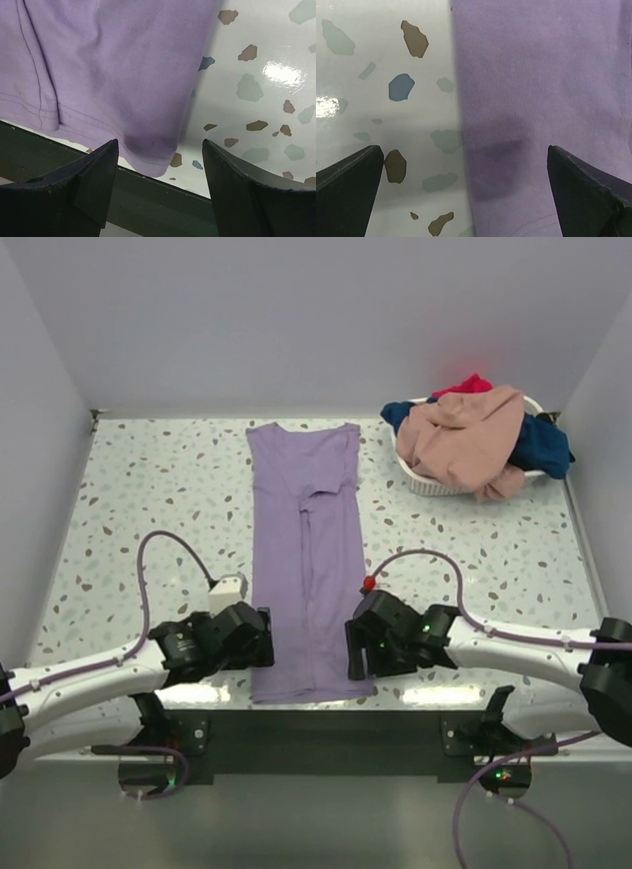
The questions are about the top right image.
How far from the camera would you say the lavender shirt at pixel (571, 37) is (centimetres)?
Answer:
The depth is 16.0 cm.
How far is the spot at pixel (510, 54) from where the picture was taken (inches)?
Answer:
6.1 in from the camera.
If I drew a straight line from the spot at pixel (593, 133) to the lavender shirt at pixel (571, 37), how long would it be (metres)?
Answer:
About 0.064 m, straight-line.
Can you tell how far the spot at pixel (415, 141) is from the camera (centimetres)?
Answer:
Depth: 16.0 cm.
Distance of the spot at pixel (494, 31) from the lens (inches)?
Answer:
Roughly 5.9 in from the viewpoint.
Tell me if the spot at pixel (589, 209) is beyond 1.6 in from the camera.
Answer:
Yes.
